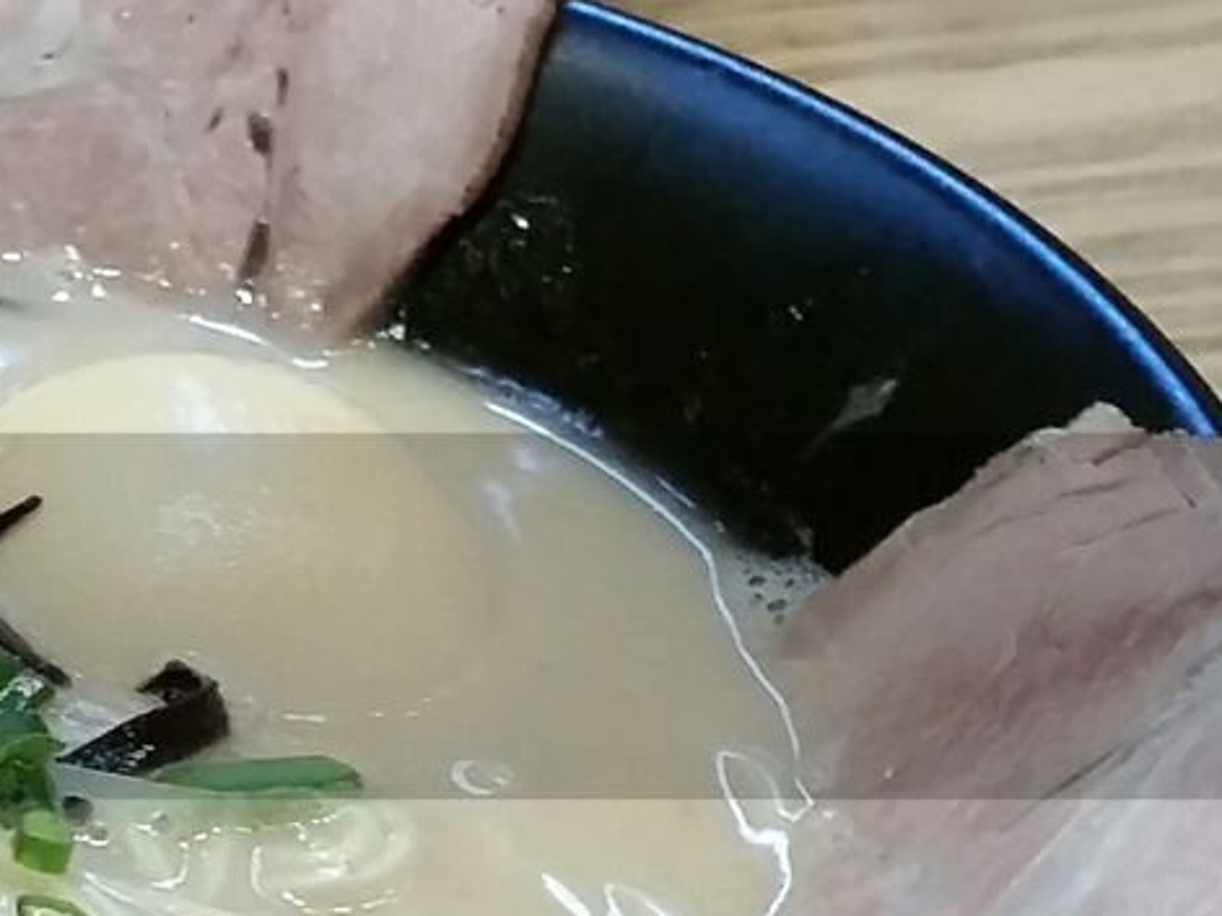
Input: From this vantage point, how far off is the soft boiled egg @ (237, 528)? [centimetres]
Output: Around 46.5 cm
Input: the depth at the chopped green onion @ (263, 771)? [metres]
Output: Around 0.445 m
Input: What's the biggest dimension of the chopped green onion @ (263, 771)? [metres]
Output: Around 0.018 m
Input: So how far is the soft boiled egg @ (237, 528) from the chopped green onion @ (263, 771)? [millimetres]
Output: Around 29 mm
